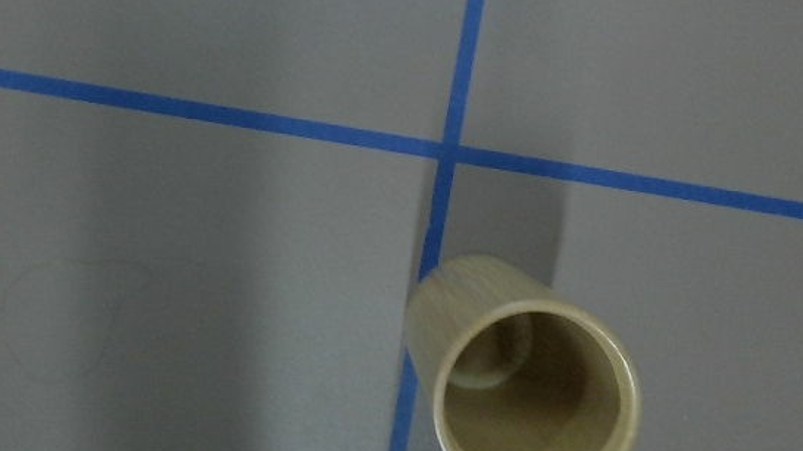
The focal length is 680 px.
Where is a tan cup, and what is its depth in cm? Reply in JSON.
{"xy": [530, 387], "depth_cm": 36.0}
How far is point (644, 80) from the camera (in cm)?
39.7
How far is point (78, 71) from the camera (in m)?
0.375
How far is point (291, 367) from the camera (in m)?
0.383
